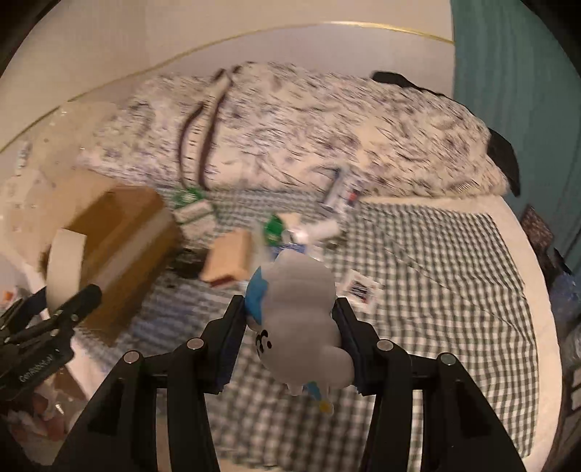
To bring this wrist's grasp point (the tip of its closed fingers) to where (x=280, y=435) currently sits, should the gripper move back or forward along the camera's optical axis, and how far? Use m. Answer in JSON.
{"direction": "forward", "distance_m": 0.064}

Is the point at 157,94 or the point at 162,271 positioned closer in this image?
the point at 162,271

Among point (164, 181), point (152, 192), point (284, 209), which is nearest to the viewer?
point (152, 192)

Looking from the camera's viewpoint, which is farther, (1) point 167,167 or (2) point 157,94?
(2) point 157,94

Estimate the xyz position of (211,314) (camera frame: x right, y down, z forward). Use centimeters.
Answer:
(-12.4, 11.1, 32.4)

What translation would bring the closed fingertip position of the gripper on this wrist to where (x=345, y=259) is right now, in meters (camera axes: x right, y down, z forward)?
(0.095, -0.010, 0.258)

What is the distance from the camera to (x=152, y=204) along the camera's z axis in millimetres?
339

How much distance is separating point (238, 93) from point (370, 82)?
1.485ft

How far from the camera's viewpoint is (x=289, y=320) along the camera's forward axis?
8.6 centimetres

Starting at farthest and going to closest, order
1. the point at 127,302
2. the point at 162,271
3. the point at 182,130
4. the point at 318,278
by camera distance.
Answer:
the point at 182,130 > the point at 162,271 > the point at 127,302 > the point at 318,278

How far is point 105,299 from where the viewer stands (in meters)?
0.25

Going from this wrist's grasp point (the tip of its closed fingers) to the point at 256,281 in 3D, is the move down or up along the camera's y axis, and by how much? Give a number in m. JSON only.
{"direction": "up", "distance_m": 0.019}

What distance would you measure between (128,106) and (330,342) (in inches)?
49.17

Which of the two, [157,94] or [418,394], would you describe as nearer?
[418,394]

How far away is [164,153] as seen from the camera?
59.0 centimetres

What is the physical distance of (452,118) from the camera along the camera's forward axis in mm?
485

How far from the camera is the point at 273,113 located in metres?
0.53

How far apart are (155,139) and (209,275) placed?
0.58 m

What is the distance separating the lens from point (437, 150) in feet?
1.53

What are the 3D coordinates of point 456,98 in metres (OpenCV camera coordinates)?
(0.877, -0.767, 0.746)

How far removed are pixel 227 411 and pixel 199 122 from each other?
0.69 metres

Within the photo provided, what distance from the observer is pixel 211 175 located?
0.55m

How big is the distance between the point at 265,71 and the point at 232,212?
0.55 m

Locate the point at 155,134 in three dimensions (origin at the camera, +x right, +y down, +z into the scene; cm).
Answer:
(-46.8, -38.0, 60.3)

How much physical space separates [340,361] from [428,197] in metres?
0.56

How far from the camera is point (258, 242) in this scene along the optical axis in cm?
40.7

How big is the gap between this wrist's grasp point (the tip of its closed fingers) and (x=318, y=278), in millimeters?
36
